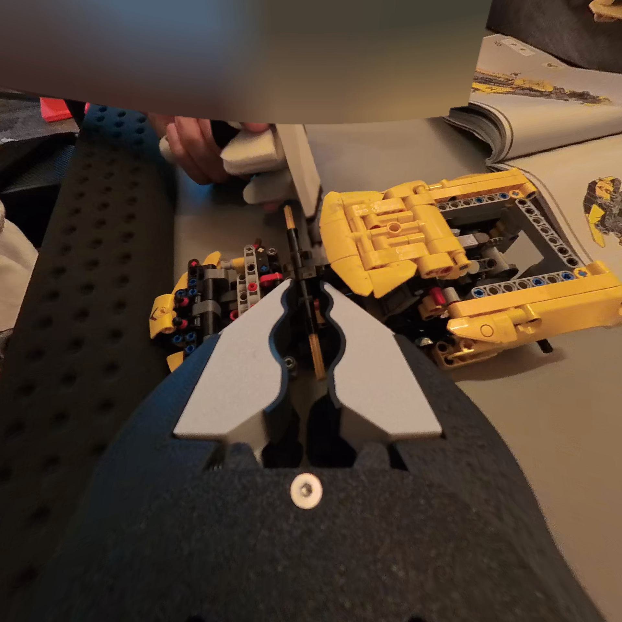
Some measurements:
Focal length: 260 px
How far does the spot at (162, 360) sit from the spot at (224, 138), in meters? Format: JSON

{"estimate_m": 0.164}

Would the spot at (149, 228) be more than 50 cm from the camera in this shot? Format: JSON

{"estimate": false}

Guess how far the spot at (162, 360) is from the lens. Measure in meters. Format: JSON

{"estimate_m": 0.163}

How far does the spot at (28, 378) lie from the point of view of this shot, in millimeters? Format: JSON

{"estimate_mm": 151}

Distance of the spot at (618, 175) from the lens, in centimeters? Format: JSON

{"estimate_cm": 21.1}

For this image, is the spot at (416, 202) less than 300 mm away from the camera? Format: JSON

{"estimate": true}

